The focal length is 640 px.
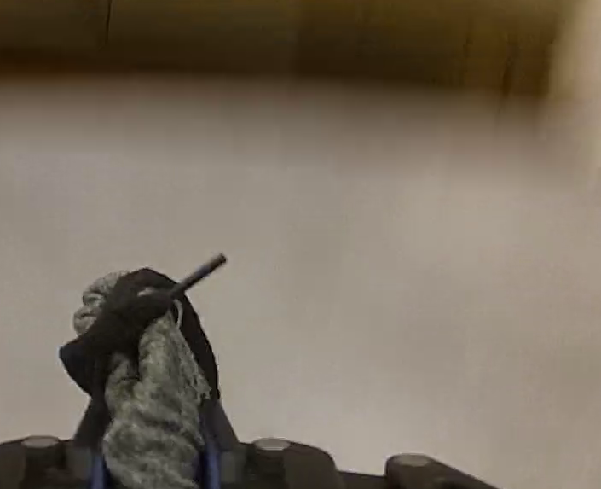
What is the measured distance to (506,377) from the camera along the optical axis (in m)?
0.310

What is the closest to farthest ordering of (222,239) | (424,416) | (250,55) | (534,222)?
(424,416)
(222,239)
(534,222)
(250,55)

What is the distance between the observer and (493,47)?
1.538 meters

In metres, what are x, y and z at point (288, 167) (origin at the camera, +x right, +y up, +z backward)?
(-0.007, 0.047, -0.391)

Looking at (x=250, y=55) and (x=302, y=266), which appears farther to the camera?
(x=250, y=55)

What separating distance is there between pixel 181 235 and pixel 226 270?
0.103ft

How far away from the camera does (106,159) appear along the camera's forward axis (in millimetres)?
350

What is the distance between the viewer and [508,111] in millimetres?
1795

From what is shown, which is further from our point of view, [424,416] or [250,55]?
[250,55]

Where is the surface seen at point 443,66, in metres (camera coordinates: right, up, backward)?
(0.404, 0.476, -1.662)

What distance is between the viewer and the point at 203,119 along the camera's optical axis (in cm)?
40.6

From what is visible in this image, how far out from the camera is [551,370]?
0.325 m

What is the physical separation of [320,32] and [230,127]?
3.446 feet

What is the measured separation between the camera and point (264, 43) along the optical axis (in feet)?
4.426

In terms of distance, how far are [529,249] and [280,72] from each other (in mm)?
1160

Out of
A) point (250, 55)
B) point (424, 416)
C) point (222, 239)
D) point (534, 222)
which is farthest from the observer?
point (250, 55)

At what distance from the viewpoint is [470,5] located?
4.701ft

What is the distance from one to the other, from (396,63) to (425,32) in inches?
5.03

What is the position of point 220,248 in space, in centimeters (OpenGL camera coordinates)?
(-4.0, -0.2, -32.0)

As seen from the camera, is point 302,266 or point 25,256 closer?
point 25,256

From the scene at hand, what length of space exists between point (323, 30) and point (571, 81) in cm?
90.7

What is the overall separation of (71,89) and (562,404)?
4.110 feet

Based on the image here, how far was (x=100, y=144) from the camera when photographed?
35.8 cm
